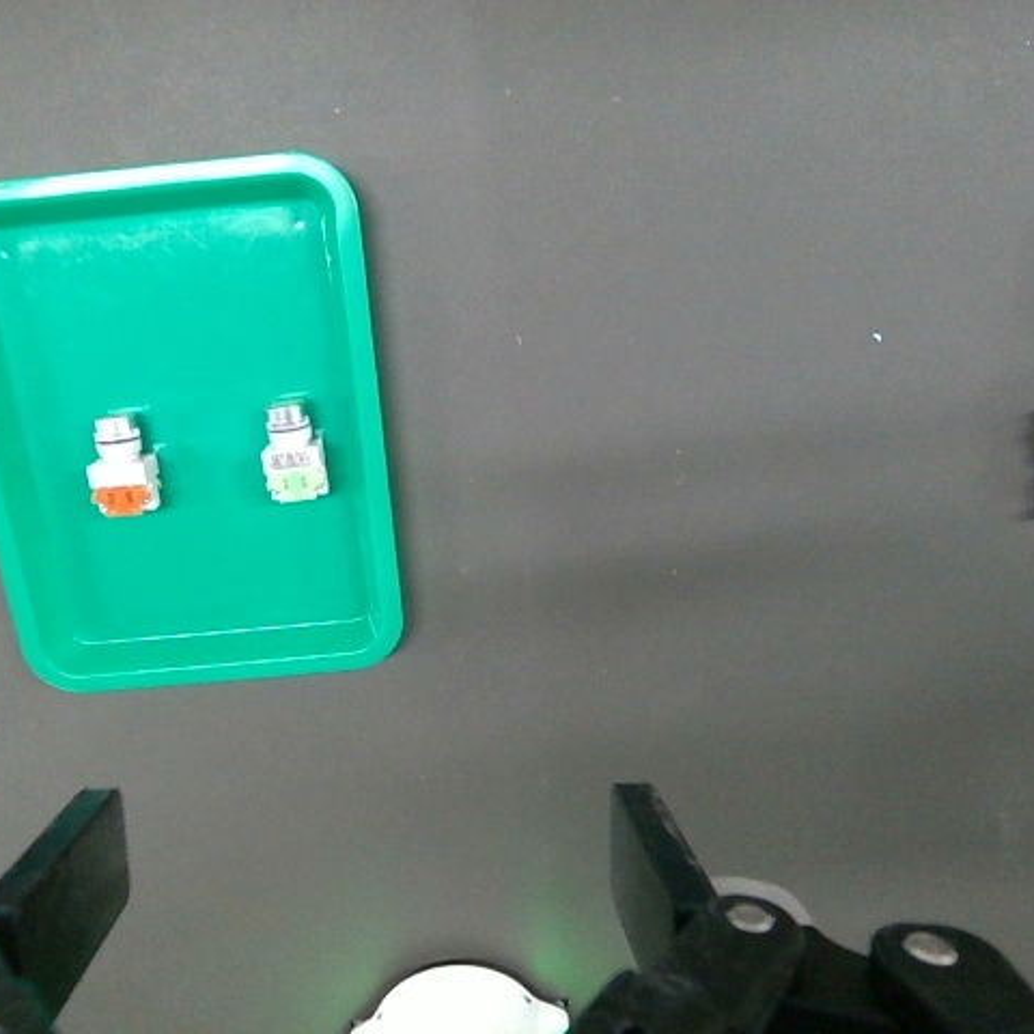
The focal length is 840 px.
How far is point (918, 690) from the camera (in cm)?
61.8
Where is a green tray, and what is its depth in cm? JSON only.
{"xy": [182, 296], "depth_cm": 53.0}
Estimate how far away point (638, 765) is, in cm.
63.5
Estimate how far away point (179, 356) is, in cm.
54.2
